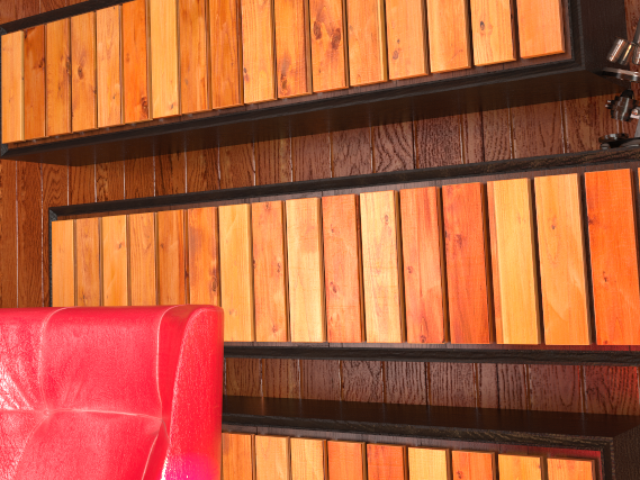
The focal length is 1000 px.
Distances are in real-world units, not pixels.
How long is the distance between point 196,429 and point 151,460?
0.45 ft

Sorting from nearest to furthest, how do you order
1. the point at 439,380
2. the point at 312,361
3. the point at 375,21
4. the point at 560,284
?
the point at 560,284, the point at 375,21, the point at 439,380, the point at 312,361

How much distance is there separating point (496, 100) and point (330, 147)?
0.51 m

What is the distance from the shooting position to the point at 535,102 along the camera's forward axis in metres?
2.21

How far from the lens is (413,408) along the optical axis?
7.57 feet

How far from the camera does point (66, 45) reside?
8.50 ft

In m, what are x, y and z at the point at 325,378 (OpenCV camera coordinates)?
(0.01, 0.34, 2.52)

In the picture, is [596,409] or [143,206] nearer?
[596,409]

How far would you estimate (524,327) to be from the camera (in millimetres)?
1912

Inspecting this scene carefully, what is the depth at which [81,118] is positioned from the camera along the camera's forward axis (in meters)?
2.55

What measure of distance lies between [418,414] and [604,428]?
0.41m

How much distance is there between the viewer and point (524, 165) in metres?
1.94

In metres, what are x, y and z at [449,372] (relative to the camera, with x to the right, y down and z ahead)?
(0.29, 0.30, 2.34)

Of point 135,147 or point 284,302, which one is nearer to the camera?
point 284,302

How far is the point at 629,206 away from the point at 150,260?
1.14 meters

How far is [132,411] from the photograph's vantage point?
1.45 metres

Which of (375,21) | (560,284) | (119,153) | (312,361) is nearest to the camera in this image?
(560,284)

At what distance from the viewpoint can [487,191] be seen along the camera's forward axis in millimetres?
1952

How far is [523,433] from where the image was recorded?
6.34 ft

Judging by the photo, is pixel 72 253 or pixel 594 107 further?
pixel 72 253

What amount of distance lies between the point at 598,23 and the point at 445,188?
0.44 meters

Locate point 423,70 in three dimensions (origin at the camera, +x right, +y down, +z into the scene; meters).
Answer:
(0.21, -0.35, 2.03)

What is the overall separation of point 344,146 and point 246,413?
2.28 feet
